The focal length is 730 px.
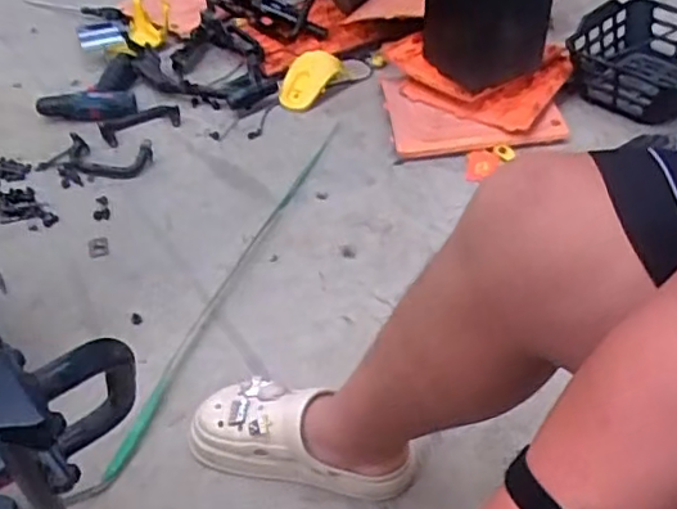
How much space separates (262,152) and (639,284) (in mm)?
995

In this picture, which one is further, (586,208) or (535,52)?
(535,52)

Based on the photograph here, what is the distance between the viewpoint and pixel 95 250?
3.812 feet

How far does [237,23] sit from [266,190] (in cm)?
49.5

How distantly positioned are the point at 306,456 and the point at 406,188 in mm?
584

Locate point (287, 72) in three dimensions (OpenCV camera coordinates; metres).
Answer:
(-0.101, -0.360, 1.459)

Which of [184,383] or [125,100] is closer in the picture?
[184,383]

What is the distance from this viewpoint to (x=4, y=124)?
1341mm

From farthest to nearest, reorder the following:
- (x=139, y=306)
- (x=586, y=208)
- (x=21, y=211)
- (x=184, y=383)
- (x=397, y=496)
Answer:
(x=21, y=211) → (x=139, y=306) → (x=184, y=383) → (x=397, y=496) → (x=586, y=208)

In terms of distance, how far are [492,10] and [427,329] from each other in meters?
0.908

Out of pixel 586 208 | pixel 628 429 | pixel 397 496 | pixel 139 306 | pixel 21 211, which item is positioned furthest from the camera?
pixel 21 211

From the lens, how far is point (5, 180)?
126.8 cm

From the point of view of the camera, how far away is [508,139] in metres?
1.320

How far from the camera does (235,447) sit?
85.0cm

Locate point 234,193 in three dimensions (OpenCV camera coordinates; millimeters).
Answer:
(-176, -103, 1253)

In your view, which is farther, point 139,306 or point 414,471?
point 139,306

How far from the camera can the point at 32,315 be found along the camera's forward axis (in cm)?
105.0

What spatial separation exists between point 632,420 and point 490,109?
1055mm

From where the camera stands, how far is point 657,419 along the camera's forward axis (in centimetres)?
36.6

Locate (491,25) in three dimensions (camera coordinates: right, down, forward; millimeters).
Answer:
(279, -417, 1318)

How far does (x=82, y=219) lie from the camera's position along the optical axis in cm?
120.0

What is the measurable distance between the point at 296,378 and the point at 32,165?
0.651m

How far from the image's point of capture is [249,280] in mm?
1093
